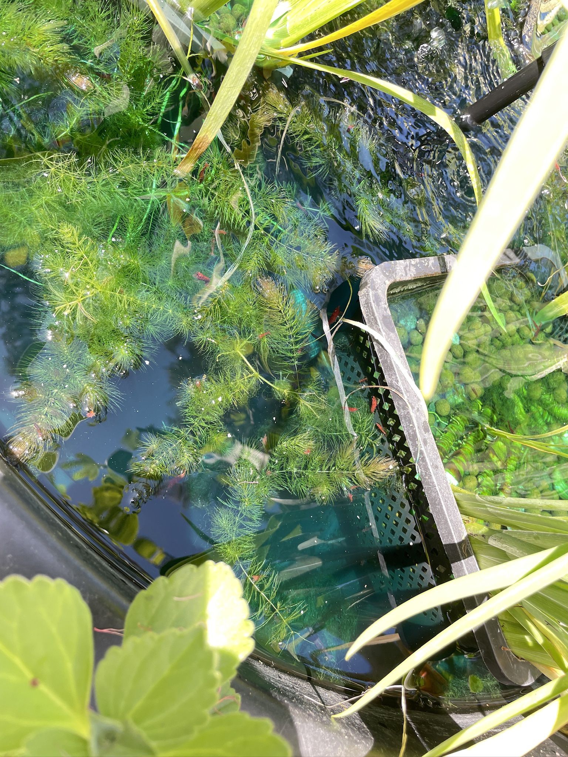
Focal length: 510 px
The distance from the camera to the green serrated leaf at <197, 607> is 9.0 inches.
